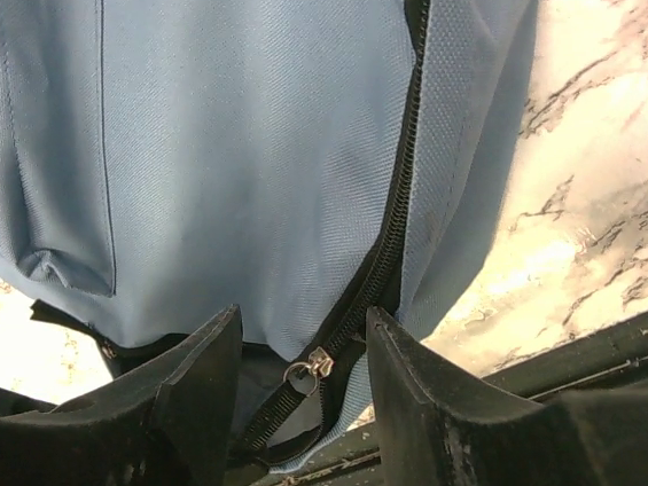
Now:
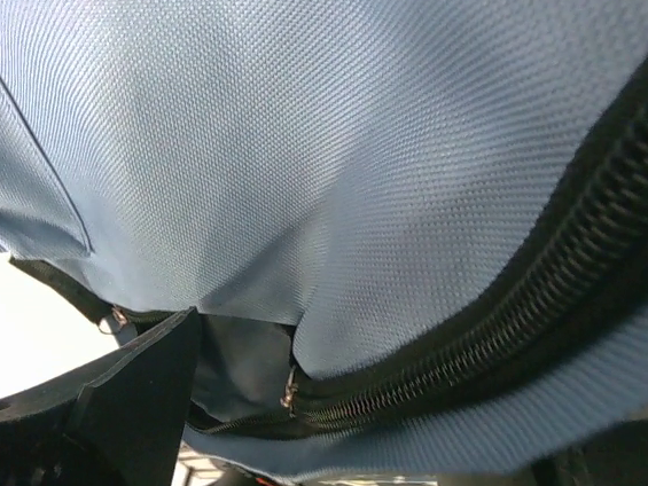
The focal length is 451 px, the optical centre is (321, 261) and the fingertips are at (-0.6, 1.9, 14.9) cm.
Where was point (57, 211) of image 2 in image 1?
[101, 261]
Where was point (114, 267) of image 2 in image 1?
[123, 308]
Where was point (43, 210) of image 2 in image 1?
[92, 258]
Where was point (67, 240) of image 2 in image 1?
[100, 282]
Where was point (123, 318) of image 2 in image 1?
[112, 353]
